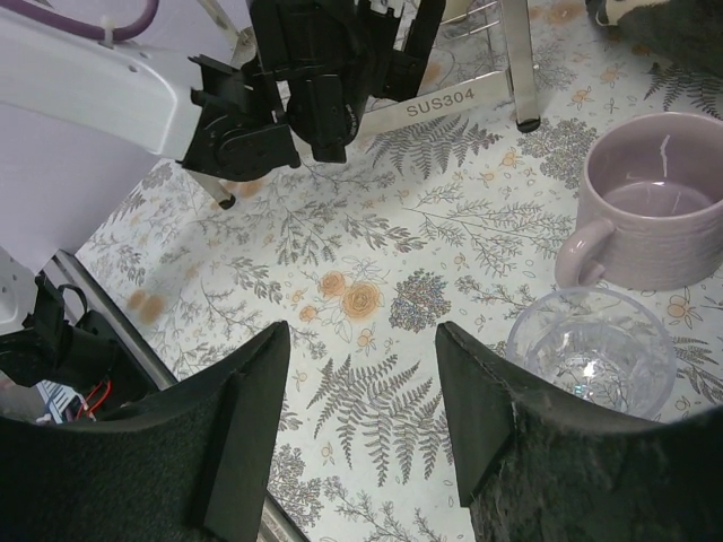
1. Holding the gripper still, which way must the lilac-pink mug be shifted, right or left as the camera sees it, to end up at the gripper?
Left
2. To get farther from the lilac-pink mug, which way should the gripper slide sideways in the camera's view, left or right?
Left
